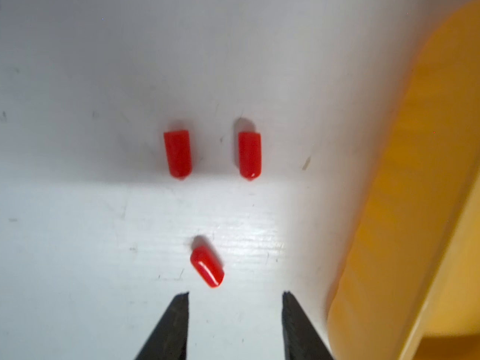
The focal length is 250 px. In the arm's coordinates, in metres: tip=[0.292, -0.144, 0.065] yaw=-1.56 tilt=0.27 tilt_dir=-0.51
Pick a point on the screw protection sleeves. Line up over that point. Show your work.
Screw protection sleeves: pixel (207, 266)
Where the gripper would land: (223, 232)
Gap right in the image: about -0.009 m
Gap up in the image: about -0.016 m
Image right, in the arm's axes = (cos(yaw), sin(yaw)) = (cos(-1.56), sin(-1.56)) = (0.011, -1.000)
Image up, in the arm's axes = (-sin(yaw), cos(yaw)) = (1.000, 0.011)
Move = gap right * image right + gap up * image up = -0.009 * (0.011, -1.000) + (-0.016) * (1.000, 0.011) = (-0.016, 0.009) m
Goal = tip + move = (0.292, -0.144) + (-0.016, 0.009) = (0.276, -0.135) m
Distance to move = sqrt((-0.016)^2 + 0.009^2) = 0.018 m
Lined up before moving (within 0.02 m)? 0.018 < 0.02, so yes
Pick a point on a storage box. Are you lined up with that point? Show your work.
Storage box: pixel (422, 175)
Where the gripper would land: (223, 232)
Gap right in the image: about 0.084 m
Gap up in the image: about 0.040 m
Image right, in the arm's axes = (cos(yaw), sin(yaw)) = (cos(-1.56), sin(-1.56)) = (0.011, -1.000)
Image up, in the arm's axes = (-sin(yaw), cos(yaw)) = (1.000, 0.011)
Move = gap right * image right + gap up * image up = 0.084 * (0.011, -1.000) + 0.040 * (1.000, 0.011) = (0.041, -0.084) m
Goal = tip + move = (0.292, -0.144) + (0.041, -0.084) = (0.333, -0.228) m
Distance to move = sqrt(0.041^2 + (-0.084)^2) = 0.093 m
Lined up (within 0.02 m)? 0.093 >= 0.02, so no
